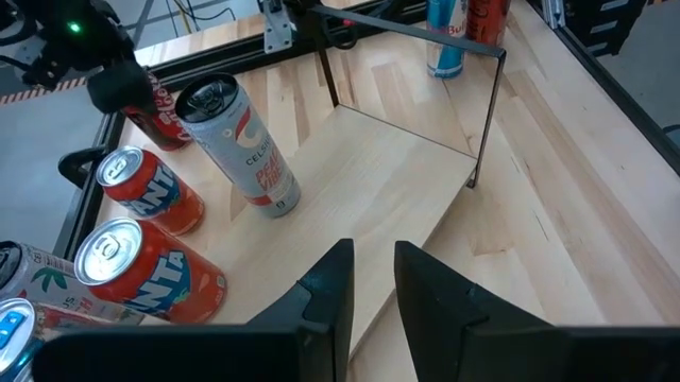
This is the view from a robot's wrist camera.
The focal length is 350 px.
Turning the photo upside down by flipping it top to bottom, on which side would the red can @ <140, 270> appear, left or right? left
If the red can @ <140, 270> and the blue-tab can @ <442, 63> were packed in a box in reverse order from how the photo shows them, which side would the red can @ <140, 270> be on, left or right? right
After turning the printed photo 360 degrees, which side of the blue-tab can @ <442, 63> is the tall can @ <220, 120> on, left or right? left
Which way should a virtual pan shift the view, right or left, so that the tall can @ <220, 120> drifts toward the centre? left
With y pointing up, when moving the mouse from the blue-tab can @ <442, 63> to the red can @ <140, 270>, is the vertical offset negative or positive? negative
Towing the red can @ <140, 270> and the blue-tab can @ <442, 63> away from the lens together, is the blue-tab can @ <442, 63> the trailing one? no
